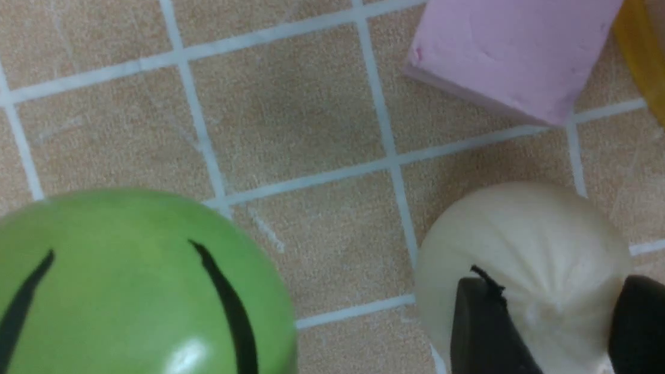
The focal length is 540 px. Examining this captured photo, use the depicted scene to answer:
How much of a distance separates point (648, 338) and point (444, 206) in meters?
0.063

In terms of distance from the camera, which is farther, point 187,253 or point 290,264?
point 290,264

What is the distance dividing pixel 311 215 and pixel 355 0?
60mm

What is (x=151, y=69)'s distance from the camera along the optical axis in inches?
5.82

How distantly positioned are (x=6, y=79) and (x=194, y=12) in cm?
5.5

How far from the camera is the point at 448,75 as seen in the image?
0.367 ft

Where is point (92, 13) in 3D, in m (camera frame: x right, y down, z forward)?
(-0.064, -0.046, 0.146)

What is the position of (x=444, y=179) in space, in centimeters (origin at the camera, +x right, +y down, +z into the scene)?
(3.1, -0.2, 15.0)

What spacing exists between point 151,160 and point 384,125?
0.065 m

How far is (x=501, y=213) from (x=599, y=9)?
0.154ft

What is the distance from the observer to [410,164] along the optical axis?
0.150m

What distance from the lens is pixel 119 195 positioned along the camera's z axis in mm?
108

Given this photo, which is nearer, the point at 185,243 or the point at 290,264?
the point at 185,243

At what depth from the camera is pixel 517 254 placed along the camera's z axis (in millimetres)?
117

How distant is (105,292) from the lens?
89 mm

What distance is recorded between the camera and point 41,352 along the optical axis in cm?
8.4

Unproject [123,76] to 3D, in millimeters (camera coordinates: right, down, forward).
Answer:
(-57, -30, 148)

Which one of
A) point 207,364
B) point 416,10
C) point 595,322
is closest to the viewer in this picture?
point 207,364

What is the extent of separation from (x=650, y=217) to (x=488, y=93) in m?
0.074

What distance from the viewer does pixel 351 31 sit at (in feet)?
0.476

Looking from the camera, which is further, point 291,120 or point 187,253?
point 291,120

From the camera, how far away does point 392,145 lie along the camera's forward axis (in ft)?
0.490

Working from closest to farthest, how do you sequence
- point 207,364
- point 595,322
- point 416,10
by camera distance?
point 207,364 < point 595,322 < point 416,10
